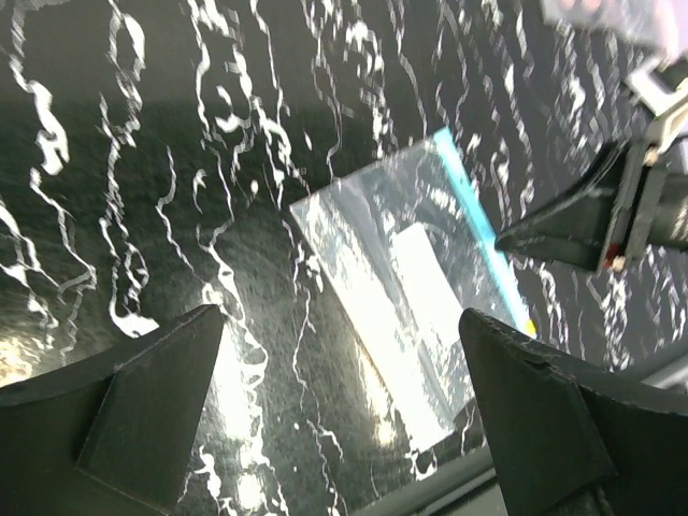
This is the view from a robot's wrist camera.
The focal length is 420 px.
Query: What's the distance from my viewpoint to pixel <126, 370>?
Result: 84 millimetres
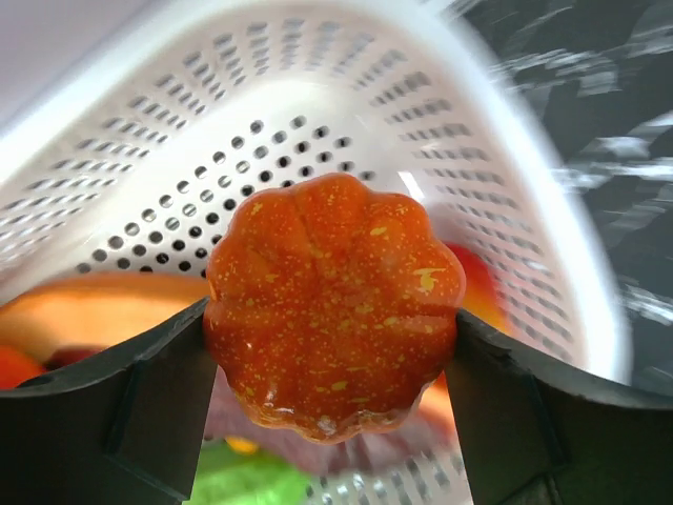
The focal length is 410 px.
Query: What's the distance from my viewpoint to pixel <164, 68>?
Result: 128 millimetres
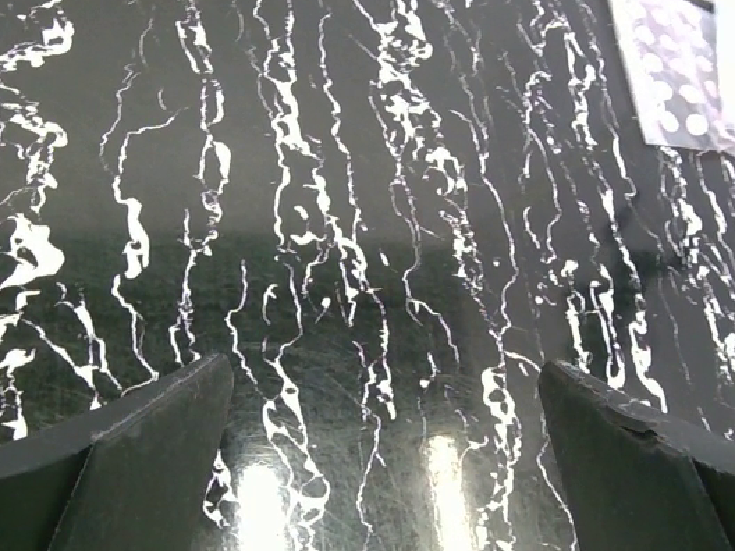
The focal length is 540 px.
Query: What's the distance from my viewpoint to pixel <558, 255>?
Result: 478 millimetres
